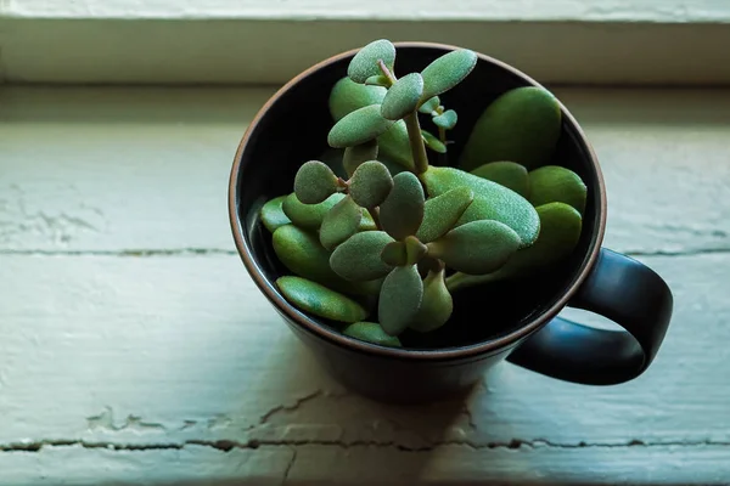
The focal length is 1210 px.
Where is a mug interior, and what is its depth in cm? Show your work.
Pixel: (308, 139)
Edge pixels: (246, 139), (589, 263)
Apparent span = √((589 - 246)² + (263 - 139)²) = 365 px
Physical span ≈ 9.2 cm
Depth = focal length · physical span / apparent span = 1210 · 9.2 / 365 = 30.5 cm
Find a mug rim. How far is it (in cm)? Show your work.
Pixel: (403, 351)
Edge pixels: (231, 216), (596, 253)
Apparent span = √((596 - 231)² + (253 - 216)²) = 367 px
Physical span ≈ 8.4 cm
Depth = focal length · physical span / apparent span = 1210 · 8.4 / 367 = 27.7 cm
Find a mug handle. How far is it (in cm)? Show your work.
Pixel: (604, 346)
Edge pixels: (540, 373), (663, 281)
Apparent span = √((663 - 540)² + (373 - 281)²) = 154 px
Physical span ≈ 4.0 cm
Depth = focal length · physical span / apparent span = 1210 · 4.0 / 154 = 31.4 cm
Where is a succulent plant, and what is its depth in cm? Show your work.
Pixel: (417, 207)
Edge pixels: (276, 282), (561, 122)
Apparent span = √((561 - 276)² + (282 - 122)²) = 327 px
Physical span ≈ 7.5 cm
Depth = focal length · physical span / apparent span = 1210 · 7.5 / 327 = 27.8 cm
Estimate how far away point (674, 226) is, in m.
0.38
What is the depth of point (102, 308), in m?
0.36
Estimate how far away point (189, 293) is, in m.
0.36
